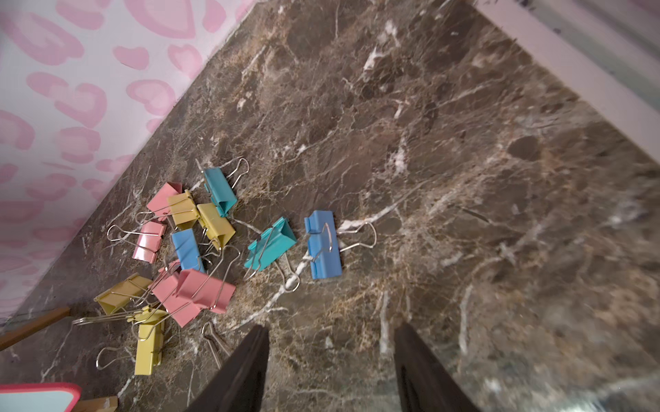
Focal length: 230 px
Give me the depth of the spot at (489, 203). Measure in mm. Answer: 155 mm
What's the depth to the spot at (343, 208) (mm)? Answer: 202 mm
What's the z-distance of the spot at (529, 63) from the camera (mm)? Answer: 155 mm
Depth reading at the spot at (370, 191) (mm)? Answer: 192 mm
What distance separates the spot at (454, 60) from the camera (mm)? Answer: 176 mm
